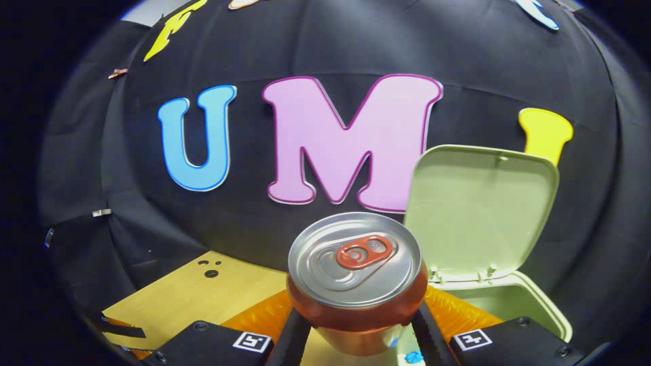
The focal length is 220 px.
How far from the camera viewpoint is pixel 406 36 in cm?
30.2

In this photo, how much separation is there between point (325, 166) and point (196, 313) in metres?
0.597

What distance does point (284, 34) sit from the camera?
36.4 centimetres

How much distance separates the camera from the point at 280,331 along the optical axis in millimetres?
76

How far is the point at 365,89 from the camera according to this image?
0.358 metres

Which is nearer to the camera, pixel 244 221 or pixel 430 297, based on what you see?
pixel 430 297

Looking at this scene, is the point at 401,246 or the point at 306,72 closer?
the point at 401,246

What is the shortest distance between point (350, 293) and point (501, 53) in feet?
1.652

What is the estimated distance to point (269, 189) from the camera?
49.2cm

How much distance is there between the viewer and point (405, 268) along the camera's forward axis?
76 millimetres

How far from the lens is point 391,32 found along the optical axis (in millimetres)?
308

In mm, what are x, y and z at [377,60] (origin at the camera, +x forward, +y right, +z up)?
(335, 86, 259)

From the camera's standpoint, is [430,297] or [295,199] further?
[295,199]

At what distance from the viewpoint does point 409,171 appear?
384 millimetres

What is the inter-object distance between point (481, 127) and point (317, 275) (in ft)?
1.311

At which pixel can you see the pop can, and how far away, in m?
(358, 280), 0.076 m

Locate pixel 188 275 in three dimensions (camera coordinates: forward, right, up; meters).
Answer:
(0.620, -0.530, -0.370)

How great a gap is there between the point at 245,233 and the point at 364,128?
0.479 metres
